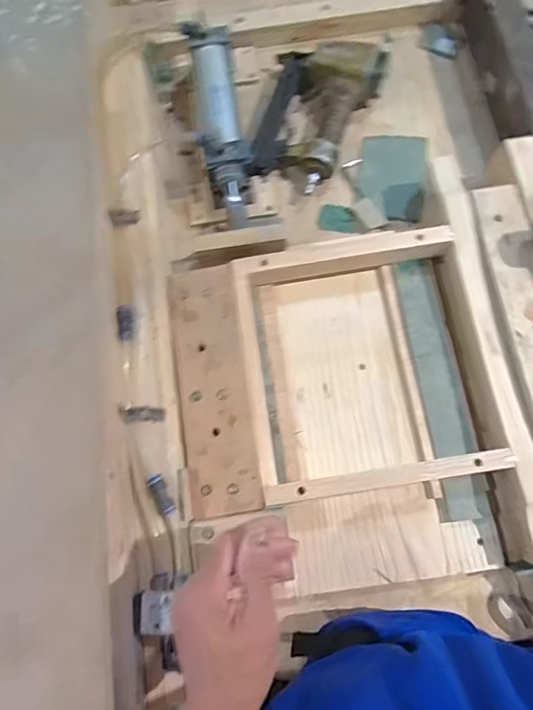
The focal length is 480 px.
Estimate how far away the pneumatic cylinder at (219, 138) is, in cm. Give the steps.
Endpoints: (199, 23), (238, 229)
Real span ≈ 27.6 cm
Span in the image = √((238 − 199)² + (229 − 23)²) = 210 px
Distance = focal length × real span / span in the image = 480 × 27.6 / 210 = 63.1 cm
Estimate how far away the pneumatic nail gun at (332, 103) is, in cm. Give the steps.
Endpoints: (353, 41), (305, 193)
Real span ≈ 22.6 cm
Span in the image = √((353 − 305)² + (193 − 41)²) = 159 px
Distance = focal length × real span / span in the image = 480 × 22.6 / 159 = 68.2 cm
